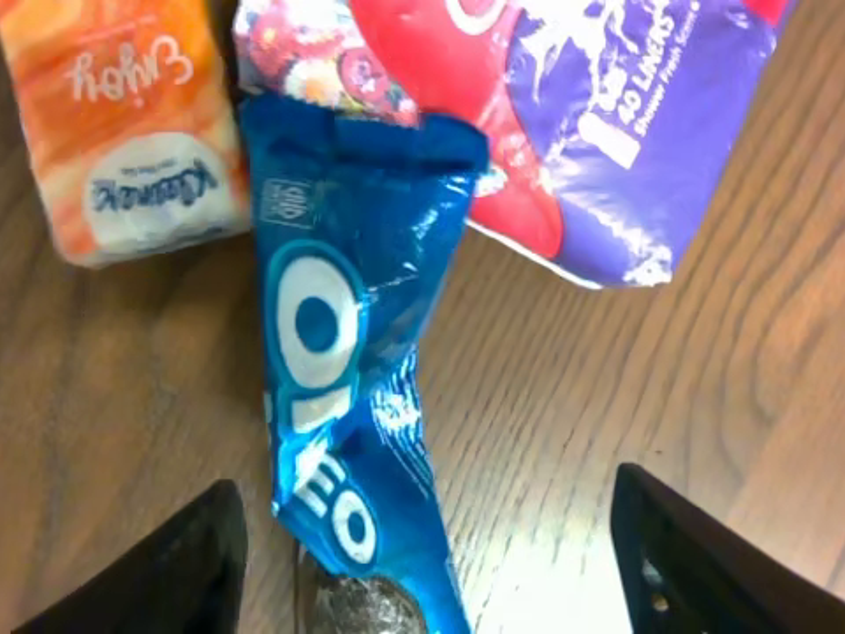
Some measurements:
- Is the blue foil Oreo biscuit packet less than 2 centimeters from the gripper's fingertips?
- no
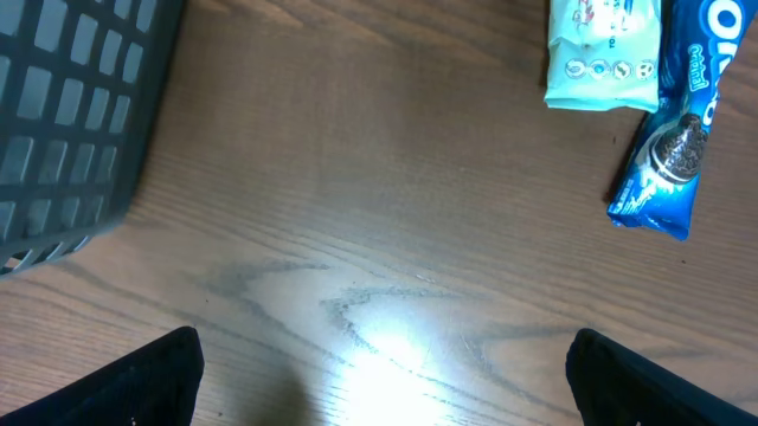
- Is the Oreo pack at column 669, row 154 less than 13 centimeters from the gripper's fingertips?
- no
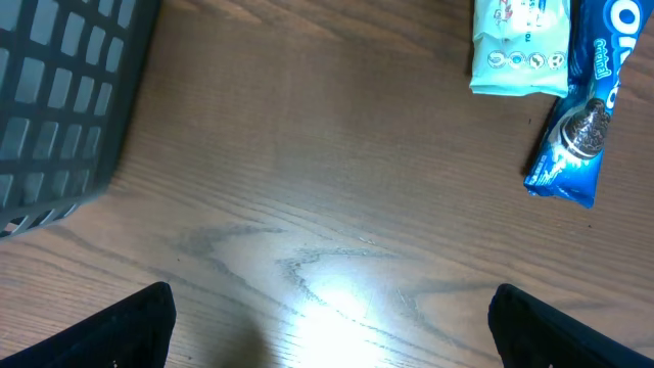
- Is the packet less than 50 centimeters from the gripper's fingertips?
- yes
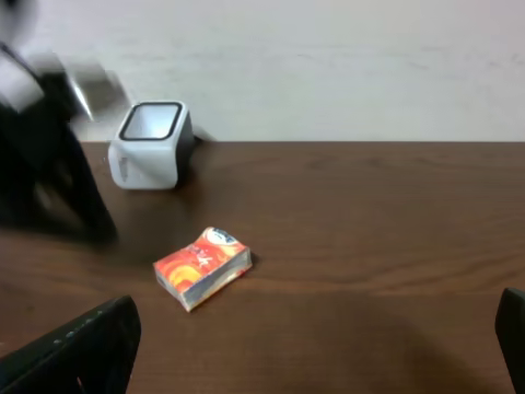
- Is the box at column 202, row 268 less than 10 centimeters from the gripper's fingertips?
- no
